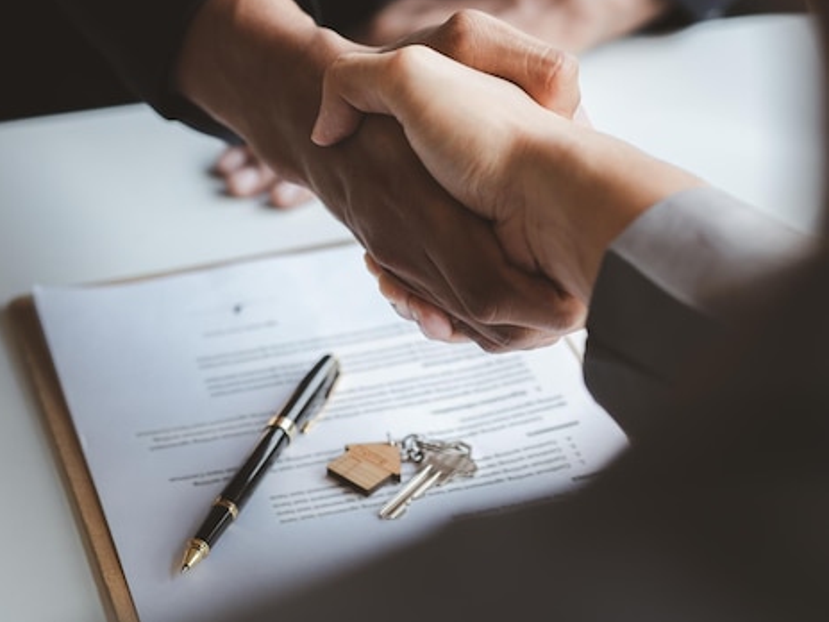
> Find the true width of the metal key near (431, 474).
0.8 inches.
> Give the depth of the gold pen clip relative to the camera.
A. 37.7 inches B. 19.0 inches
A. 37.7 inches
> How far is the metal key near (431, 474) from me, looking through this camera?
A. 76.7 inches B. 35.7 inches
B. 35.7 inches
